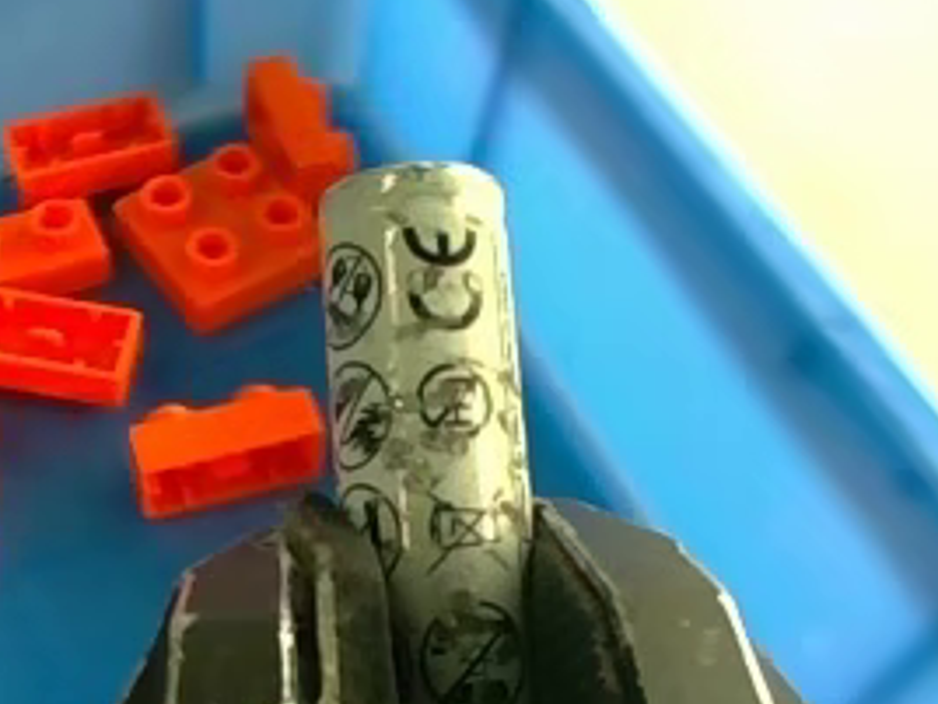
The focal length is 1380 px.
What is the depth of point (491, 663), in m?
0.091
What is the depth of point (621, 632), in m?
0.076
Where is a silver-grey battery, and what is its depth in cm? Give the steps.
Location: (425, 380)
Edge pixels: (350, 514), (531, 498)
Size in pixels = √((531 − 350)² + (514 − 498)²) = 182 px
Physical size ≈ 1.3 cm
Distance from the camera = focal length × physical size / size in pixels = 1380 × 1.3 / 182 = 9.9 cm
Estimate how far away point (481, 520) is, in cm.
9.3
